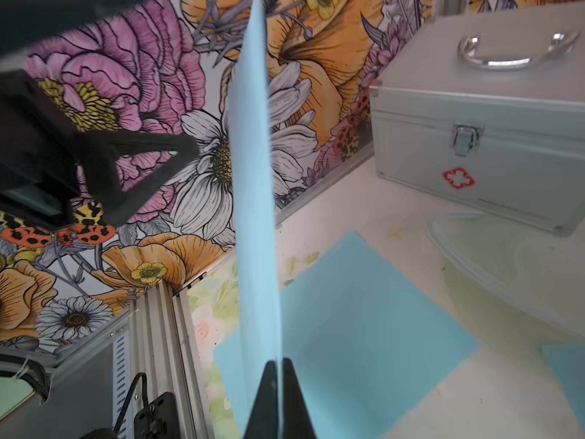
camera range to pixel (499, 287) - 0.310 meters
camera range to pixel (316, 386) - 0.312 meters
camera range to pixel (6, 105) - 0.115 meters
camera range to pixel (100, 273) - 0.427 meters
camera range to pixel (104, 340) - 0.473 meters
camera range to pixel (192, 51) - 0.320 meters
